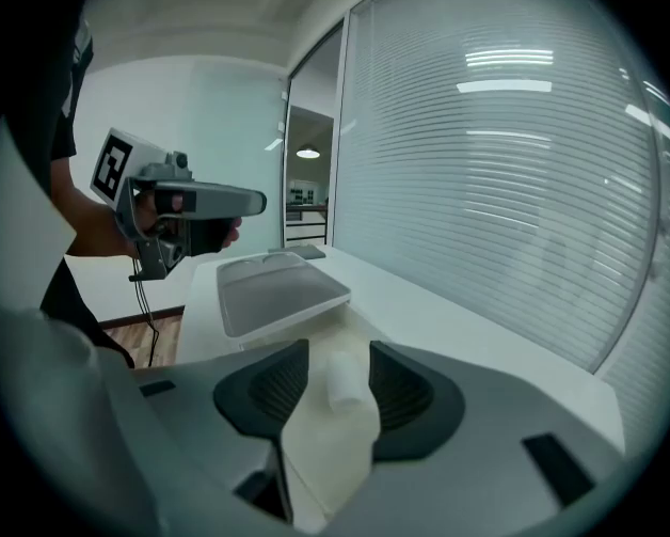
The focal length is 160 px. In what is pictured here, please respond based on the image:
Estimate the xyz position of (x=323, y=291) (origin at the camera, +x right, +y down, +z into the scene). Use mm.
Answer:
(-18, 37, 254)

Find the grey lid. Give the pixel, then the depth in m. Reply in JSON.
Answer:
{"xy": [273, 285], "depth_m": 0.259}

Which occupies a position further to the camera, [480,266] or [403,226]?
[403,226]

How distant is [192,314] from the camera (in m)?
0.275

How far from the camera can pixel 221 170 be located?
1062mm

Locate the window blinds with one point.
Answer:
(506, 155)

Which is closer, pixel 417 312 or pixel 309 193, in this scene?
pixel 417 312

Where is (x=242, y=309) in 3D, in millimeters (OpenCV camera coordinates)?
(-128, 57, 203)

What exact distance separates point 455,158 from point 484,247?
0.240 metres

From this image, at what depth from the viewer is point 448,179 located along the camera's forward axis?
337mm

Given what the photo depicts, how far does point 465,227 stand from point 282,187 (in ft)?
4.841

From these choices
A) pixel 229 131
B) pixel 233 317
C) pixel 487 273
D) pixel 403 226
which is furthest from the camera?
pixel 229 131

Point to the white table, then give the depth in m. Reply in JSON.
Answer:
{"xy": [442, 314], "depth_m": 0.317}

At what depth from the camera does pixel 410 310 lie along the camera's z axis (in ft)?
1.109

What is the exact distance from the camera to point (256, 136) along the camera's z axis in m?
1.088

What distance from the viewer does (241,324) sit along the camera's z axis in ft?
0.587

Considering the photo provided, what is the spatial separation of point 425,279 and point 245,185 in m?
1.510

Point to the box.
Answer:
(316, 453)

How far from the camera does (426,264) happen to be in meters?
0.449

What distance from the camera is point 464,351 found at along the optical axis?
215 mm

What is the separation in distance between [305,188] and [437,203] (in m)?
2.766
